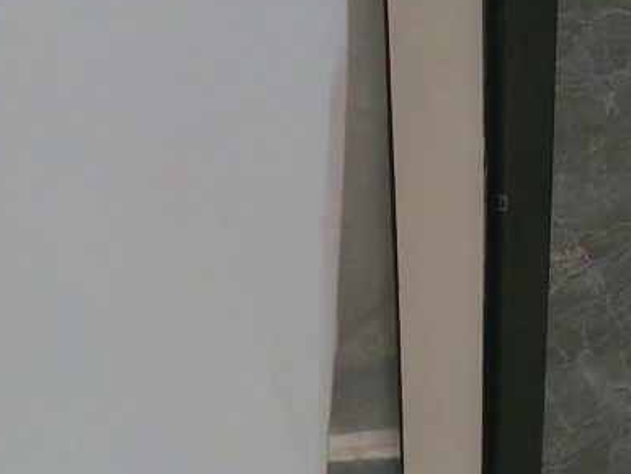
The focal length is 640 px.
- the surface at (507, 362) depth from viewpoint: 18.2 cm.
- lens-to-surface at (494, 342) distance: 18.3 cm.
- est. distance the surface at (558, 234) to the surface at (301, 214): 8.0 cm.
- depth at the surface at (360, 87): 17.2 cm.
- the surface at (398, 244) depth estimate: 17.8 cm.
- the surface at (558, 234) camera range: 19.4 cm.
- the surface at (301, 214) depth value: 17.4 cm.
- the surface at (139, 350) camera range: 17.4 cm.
